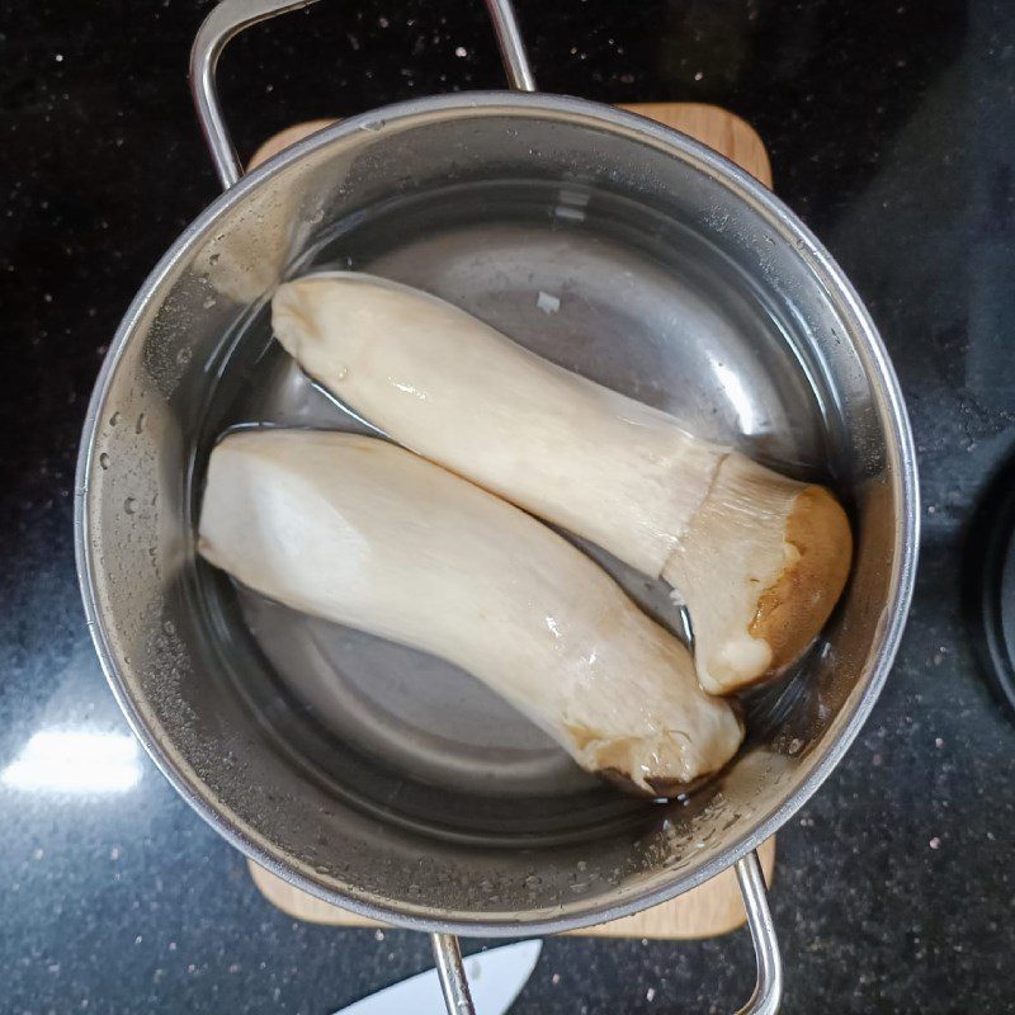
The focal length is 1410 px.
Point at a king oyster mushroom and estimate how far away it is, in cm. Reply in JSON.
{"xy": [586, 464], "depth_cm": 38.4}
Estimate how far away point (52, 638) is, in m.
0.427
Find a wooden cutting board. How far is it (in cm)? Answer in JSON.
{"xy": [725, 890], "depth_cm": 39.5}
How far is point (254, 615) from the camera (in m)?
0.414
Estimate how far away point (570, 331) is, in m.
0.416
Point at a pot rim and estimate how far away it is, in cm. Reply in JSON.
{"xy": [816, 269], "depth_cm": 35.2}
